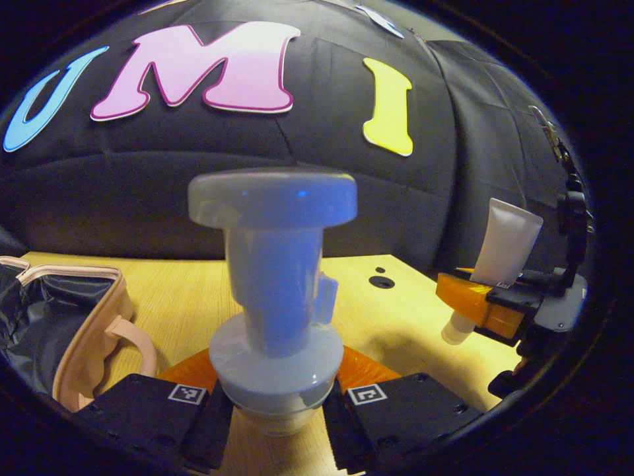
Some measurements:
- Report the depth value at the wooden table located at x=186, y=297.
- Around 27.8 centimeters.
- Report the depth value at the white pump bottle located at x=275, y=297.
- Around 5.8 centimeters.
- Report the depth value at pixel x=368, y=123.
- Around 37.4 centimeters.
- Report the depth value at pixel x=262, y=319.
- Around 6.1 centimeters.
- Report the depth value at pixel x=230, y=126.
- Around 28.1 centimeters.
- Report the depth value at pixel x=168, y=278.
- Around 31.1 centimeters.
